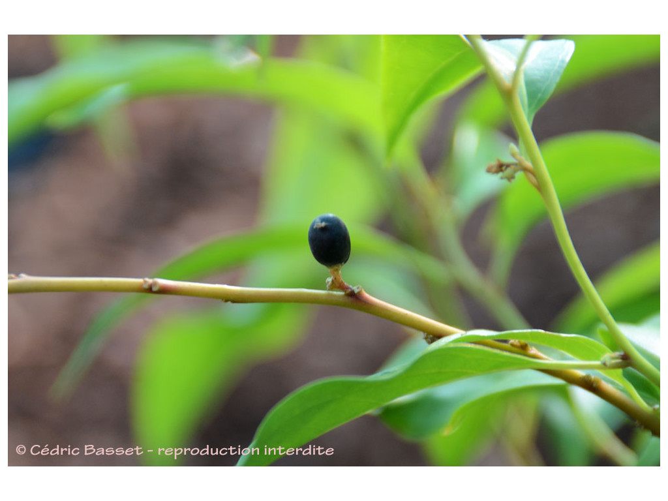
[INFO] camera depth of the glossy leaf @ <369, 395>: 19.4 cm
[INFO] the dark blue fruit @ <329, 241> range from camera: 17.0 cm
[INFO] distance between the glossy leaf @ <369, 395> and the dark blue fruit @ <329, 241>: 4.1 cm
